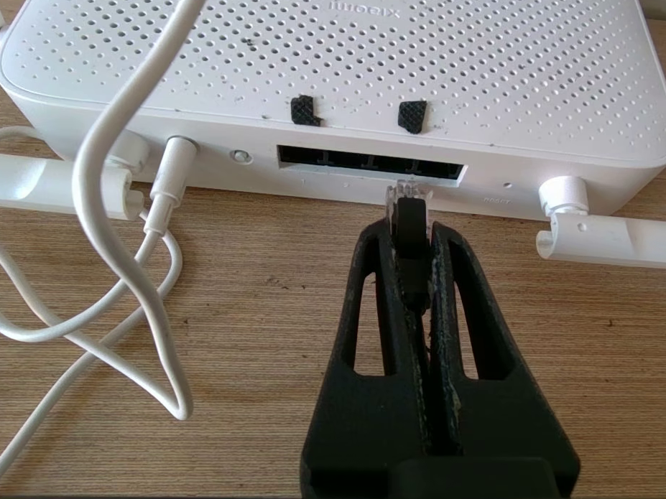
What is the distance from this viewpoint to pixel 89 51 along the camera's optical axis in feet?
0.461

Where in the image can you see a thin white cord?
[108, 243]

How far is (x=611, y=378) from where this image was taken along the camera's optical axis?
0.133 metres

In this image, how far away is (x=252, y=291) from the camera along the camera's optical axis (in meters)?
0.144

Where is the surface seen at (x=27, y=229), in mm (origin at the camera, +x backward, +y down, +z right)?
(-153, -6, -94)

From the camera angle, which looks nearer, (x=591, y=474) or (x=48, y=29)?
(x=591, y=474)

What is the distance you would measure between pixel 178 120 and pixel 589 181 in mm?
120

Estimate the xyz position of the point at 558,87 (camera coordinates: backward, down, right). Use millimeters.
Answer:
(-137, -49, 68)

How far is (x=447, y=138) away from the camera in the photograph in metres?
0.130

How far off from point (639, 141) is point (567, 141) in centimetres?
2.2

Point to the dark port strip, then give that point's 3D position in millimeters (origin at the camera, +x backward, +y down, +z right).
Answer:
(370, 164), at (-144, -26, 12)

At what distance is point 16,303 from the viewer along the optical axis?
0.142 meters

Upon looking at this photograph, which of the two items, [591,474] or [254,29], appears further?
[254,29]

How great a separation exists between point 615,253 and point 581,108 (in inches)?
1.73

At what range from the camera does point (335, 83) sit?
0.447ft

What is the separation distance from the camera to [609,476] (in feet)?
0.395

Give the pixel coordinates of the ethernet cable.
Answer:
(410,239)

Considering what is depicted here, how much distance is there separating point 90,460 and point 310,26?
0.447ft

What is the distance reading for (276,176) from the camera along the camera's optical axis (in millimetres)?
150
